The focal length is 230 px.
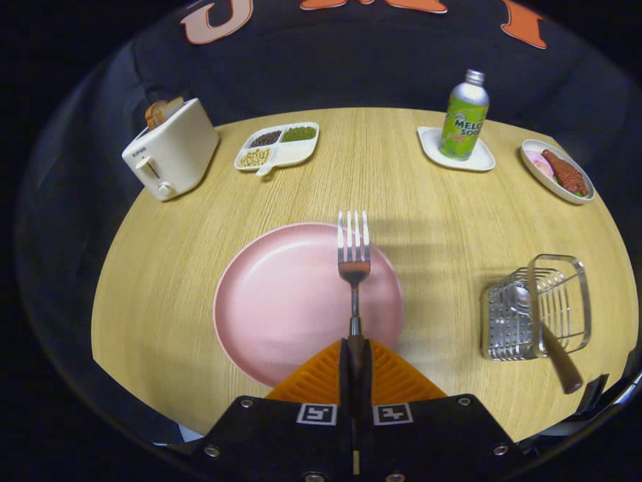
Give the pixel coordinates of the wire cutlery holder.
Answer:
[537, 310]

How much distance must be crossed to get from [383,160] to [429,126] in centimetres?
17.8

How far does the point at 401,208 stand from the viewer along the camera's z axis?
0.289 metres

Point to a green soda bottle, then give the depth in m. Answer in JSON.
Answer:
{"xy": [464, 116], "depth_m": 0.236}

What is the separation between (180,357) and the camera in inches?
9.18

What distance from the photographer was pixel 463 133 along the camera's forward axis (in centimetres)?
26.4

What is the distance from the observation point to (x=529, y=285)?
11.8cm

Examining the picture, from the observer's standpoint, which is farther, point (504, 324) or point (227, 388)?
point (227, 388)

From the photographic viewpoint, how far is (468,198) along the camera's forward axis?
276 millimetres

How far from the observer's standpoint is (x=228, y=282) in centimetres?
24.5

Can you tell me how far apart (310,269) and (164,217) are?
0.331 metres

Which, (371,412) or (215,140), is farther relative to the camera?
(215,140)

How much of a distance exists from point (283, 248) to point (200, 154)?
304 millimetres

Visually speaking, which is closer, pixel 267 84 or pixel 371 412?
pixel 371 412

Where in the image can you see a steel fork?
[354,252]

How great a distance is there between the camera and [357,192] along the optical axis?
31.6 cm

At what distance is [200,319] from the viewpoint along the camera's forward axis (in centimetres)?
25.8

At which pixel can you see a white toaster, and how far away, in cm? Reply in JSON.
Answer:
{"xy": [172, 156], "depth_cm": 30.9}

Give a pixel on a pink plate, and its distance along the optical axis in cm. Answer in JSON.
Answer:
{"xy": [280, 302], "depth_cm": 24.2}

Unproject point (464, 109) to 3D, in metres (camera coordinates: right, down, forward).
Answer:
(0.185, -0.213, 0.227)

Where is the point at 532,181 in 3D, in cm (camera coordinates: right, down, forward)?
(35.9, -12.6, 26.9)

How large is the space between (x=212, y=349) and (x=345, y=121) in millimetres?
513
